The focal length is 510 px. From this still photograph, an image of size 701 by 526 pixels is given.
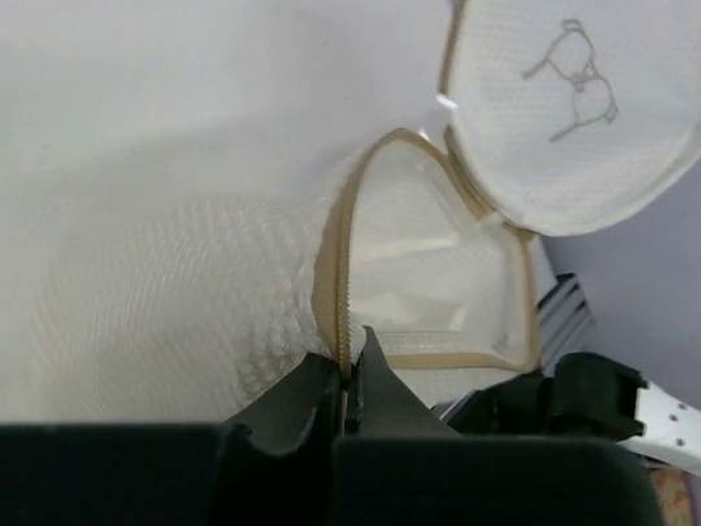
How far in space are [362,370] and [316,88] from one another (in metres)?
0.428

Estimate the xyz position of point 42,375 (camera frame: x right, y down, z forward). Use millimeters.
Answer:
(-177, 65, 299)

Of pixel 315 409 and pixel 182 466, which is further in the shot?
pixel 315 409

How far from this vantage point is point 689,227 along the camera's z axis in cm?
63.4

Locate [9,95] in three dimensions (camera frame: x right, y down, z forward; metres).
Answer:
(-0.206, -0.101, 0.318)

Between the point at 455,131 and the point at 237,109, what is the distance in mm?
241

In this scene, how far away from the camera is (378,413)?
8.2 centimetres

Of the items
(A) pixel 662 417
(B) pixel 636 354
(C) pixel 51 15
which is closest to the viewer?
(C) pixel 51 15

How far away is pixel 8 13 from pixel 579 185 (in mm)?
357

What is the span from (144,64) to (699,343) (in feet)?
2.430

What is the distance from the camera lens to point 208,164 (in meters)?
0.397

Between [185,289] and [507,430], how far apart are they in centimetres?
36.8

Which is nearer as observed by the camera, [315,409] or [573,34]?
[315,409]

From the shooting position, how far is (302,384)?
9.7 cm

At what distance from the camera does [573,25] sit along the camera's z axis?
0.788 feet

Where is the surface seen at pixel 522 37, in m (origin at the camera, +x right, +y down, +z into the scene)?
(0.080, -0.105, 0.236)

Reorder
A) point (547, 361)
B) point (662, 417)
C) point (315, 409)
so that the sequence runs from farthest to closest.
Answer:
point (547, 361), point (662, 417), point (315, 409)

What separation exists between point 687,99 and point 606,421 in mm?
300

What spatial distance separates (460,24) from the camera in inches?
8.91

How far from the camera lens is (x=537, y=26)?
0.776 feet

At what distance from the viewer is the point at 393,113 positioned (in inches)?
21.93

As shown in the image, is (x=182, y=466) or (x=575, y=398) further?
(x=575, y=398)

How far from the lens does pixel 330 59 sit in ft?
1.673
